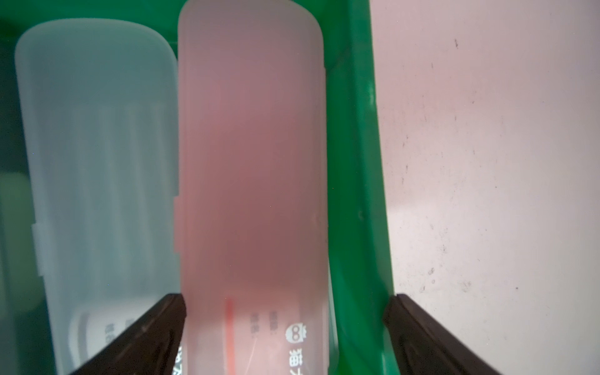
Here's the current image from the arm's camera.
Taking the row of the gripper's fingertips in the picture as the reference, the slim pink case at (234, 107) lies above it.
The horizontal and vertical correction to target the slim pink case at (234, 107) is 3 cm left and 8 cm up.
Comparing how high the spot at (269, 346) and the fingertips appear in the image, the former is lower.
